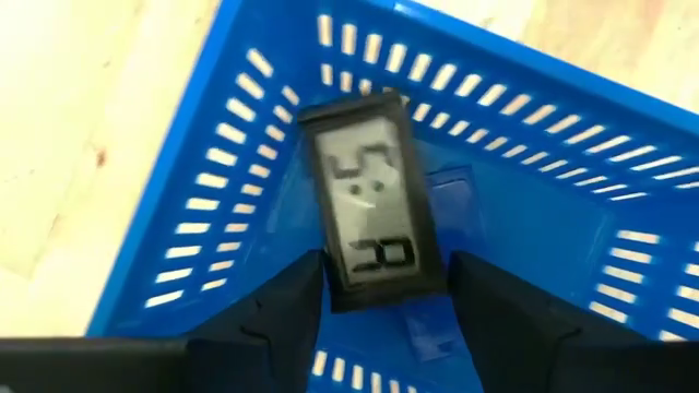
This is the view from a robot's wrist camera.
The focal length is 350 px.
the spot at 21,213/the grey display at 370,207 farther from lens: spot at 21,213
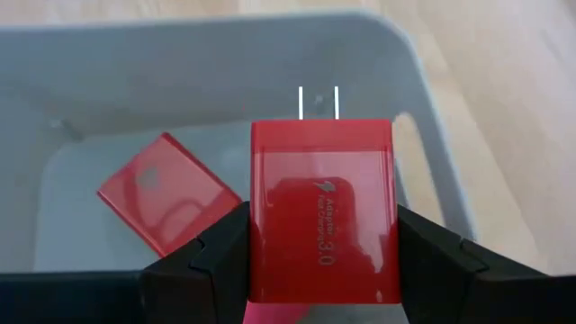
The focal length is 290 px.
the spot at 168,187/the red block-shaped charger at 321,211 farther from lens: spot at 168,187
